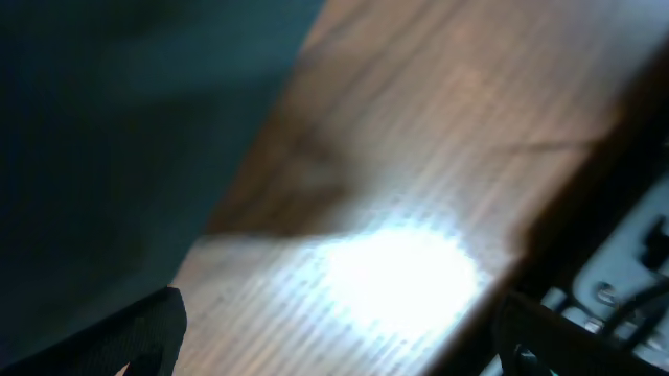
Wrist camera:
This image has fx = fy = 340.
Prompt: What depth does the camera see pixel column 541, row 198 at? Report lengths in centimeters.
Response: around 16.9 cm

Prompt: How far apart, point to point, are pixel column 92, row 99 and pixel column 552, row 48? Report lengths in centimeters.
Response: around 20.1 cm

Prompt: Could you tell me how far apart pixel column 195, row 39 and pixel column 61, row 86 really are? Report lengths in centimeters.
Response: around 5.3 cm

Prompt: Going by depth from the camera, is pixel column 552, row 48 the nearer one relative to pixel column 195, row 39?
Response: no

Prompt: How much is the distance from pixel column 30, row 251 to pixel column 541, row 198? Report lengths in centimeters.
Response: around 22.8 cm

